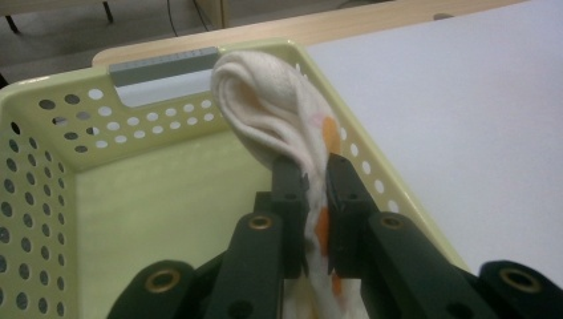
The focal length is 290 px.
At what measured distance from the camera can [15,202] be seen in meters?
0.158

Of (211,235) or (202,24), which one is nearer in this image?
(211,235)

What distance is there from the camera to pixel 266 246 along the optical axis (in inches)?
2.51

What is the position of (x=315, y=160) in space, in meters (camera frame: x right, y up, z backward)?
(0.012, 0.000, -0.100)

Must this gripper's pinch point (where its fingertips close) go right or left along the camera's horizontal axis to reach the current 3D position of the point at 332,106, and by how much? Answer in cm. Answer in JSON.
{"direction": "right", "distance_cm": 2.6}

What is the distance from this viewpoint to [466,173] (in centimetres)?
27.9

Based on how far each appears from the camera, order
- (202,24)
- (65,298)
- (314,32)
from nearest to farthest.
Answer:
(65,298), (314,32), (202,24)

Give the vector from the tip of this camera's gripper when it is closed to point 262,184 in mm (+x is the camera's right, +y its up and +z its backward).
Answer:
(-27, -14, -136)

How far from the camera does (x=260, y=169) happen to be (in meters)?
0.259

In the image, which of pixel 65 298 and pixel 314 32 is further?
pixel 314 32

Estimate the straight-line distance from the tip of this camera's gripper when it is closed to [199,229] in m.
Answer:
0.140

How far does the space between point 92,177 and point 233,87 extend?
0.191m

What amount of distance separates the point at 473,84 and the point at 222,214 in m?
0.346

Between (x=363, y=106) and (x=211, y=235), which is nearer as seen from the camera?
(x=211, y=235)

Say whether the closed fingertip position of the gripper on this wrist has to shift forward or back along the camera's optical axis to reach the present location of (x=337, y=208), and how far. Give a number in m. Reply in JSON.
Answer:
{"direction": "back", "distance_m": 0.035}

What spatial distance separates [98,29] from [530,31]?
5.303 feet

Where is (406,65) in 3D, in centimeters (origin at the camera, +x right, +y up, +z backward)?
(16.1, 12.1, -36.9)

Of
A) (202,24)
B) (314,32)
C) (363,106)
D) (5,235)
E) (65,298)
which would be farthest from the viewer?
(202,24)

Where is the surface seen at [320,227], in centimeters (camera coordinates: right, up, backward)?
(1.2, -2.1, -8.8)

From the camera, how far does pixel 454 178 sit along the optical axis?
274 millimetres

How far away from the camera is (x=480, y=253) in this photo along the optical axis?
0.232 m

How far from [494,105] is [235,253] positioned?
0.392m

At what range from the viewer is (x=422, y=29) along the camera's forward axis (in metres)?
0.423

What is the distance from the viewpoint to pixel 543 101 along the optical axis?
0.354 metres

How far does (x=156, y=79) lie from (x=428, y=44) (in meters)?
0.368

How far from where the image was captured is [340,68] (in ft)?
1.158

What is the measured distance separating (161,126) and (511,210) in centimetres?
32.0
